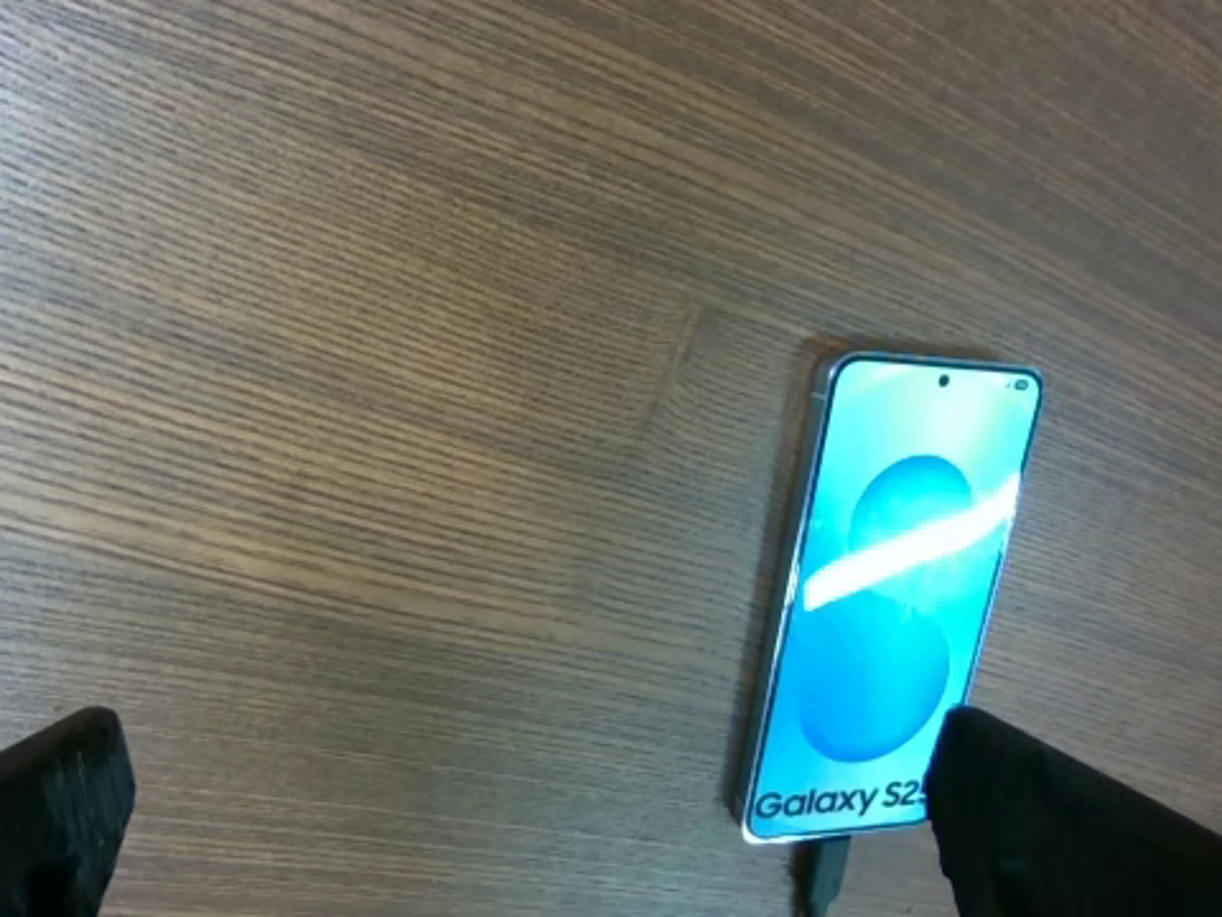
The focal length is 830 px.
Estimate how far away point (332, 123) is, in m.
0.171
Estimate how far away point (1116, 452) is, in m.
0.255
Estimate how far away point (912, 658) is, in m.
0.241
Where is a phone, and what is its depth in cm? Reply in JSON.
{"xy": [927, 419], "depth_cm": 22.2}
